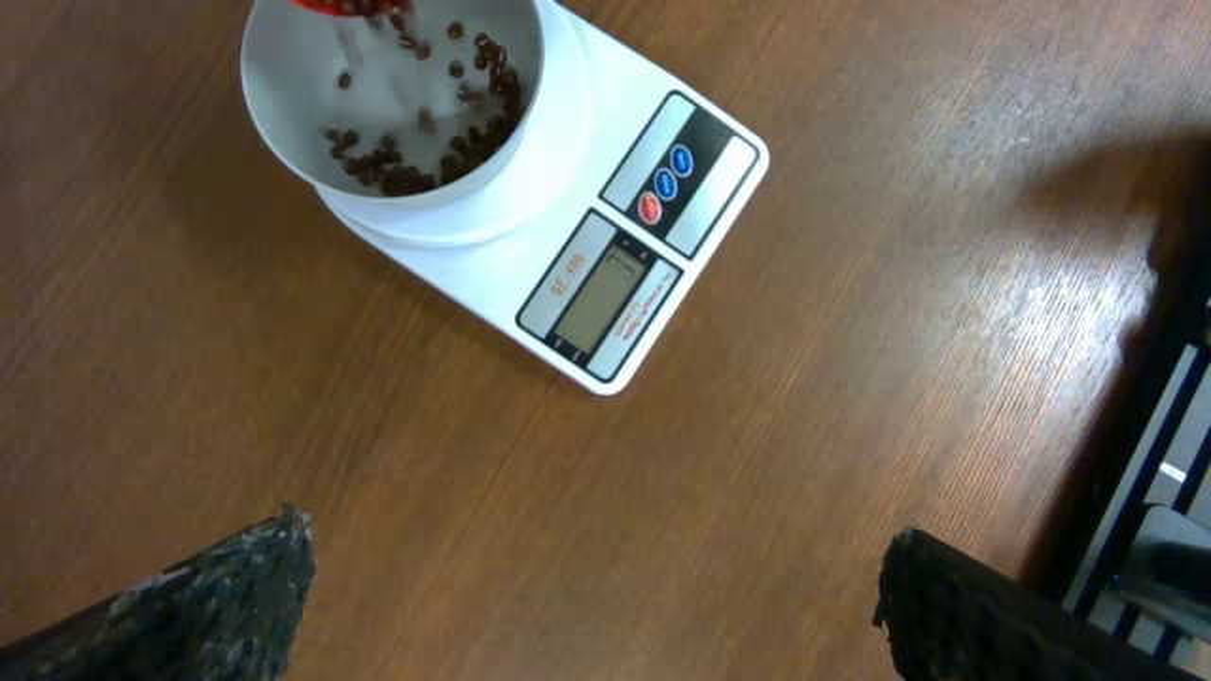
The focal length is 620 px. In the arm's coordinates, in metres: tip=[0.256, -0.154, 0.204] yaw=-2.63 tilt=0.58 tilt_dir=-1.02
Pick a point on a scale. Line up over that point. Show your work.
Scale: pixel (598, 220)
Where the gripper would land: (615, 462)
Error right in the image ≈ -0.009 m
Error up in the image ≈ 0.117 m
Image right, in the arm's axes = (cos(yaw), sin(yaw)) = (cos(-2.63), sin(-2.63)) = (-0.872, -0.490)
Image up, in the arm's axes = (-sin(yaw), cos(yaw)) = (0.490, -0.872)
Move = error right * image right + error up * image up = -0.009 * (-0.872, -0.490) + 0.117 * (0.490, -0.872) = (0.065, -0.098) m
New position = tip + move = (0.256, -0.154) + (0.065, -0.098) = (0.321, -0.252) m
Length of the move = sqrt(0.065^2 + (-0.098)^2) = 0.118 m
Lined up before the move (within 0.02 m)? 0.118 >= 0.02, so no
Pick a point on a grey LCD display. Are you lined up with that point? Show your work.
Grey LCD display: pixel (619, 271)
Where the gripper would land: (615, 462)
Error right in the image ≈ 0.002 m
Error up in the image ≈ 0.093 m
Image right, in the arm's axes = (cos(yaw), sin(yaw)) = (cos(-2.63), sin(-2.63)) = (-0.872, -0.490)
Image up, in the arm's axes = (-sin(yaw), cos(yaw)) = (0.490, -0.872)
Move = error right * image right + error up * image up = 0.002 * (-0.872, -0.490) + 0.093 * (0.490, -0.872) = (0.044, -0.082) m
New position = tip + move = (0.256, -0.154) + (0.044, -0.082) = (0.300, -0.236) m
Length of the move = sqrt(0.044^2 + (-0.082)^2) = 0.093 m
Lined up (within 0.02 m)? 0.093 >= 0.02, so no
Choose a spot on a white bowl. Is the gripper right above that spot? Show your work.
White bowl: pixel (296, 57)
Where the gripper would land: (615, 462)
Error right in the image ≈ -0.138 m
Error up in the image ≈ 0.175 m
Image right, in the arm's axes = (cos(yaw), sin(yaw)) = (cos(-2.63), sin(-2.63)) = (-0.872, -0.490)
Image up, in the arm's axes = (-sin(yaw), cos(yaw)) = (0.490, -0.872)
Move = error right * image right + error up * image up = -0.138 * (-0.872, -0.490) + 0.175 * (0.490, -0.872) = (0.206, -0.085) m
New position = tip + move = (0.256, -0.154) + (0.206, -0.085) = (0.462, -0.239) m
Length of the move = sqrt(0.206^2 + (-0.085)^2) = 0.223 m
Lined up (within 0.02 m)? 0.223 >= 0.02, so no
